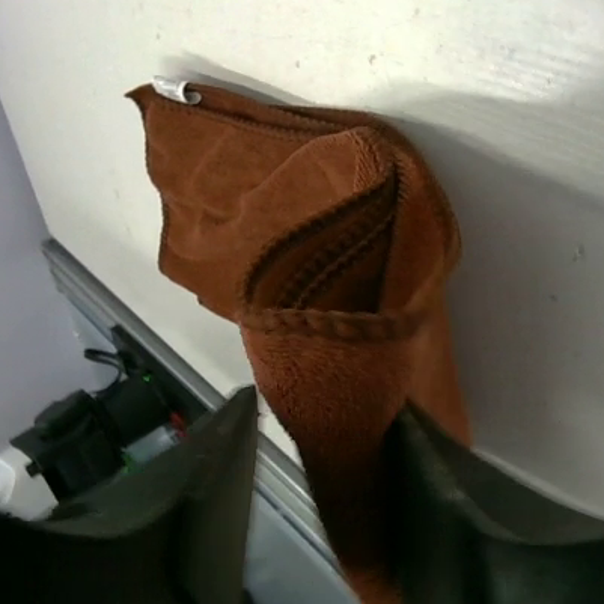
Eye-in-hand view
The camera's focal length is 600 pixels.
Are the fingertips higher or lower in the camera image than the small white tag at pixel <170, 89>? lower
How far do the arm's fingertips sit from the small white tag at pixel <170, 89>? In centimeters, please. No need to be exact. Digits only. 22
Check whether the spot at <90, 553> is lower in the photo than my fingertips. yes
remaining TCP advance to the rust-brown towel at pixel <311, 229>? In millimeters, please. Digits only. 33
